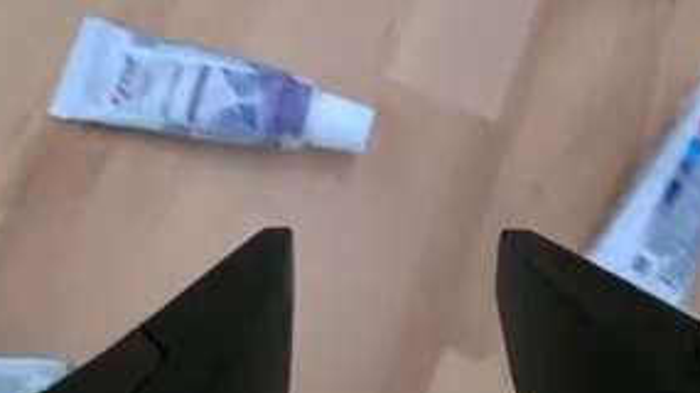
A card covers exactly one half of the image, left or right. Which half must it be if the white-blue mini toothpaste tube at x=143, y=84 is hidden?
left
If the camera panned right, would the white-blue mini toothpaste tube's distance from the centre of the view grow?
yes
